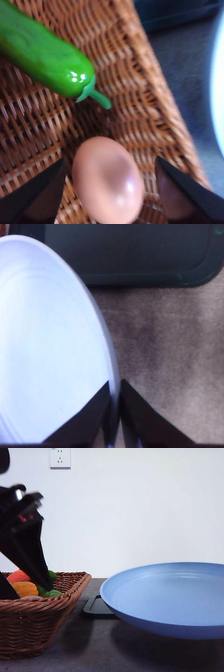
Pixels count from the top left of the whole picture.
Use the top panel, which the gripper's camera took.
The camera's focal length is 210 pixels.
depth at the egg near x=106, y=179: 0.130 meters.
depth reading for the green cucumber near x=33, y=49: 0.124 meters.
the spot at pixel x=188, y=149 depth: 0.143 meters.
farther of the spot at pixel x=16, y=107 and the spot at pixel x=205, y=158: The spot at pixel x=205, y=158.
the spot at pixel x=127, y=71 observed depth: 0.143 meters.
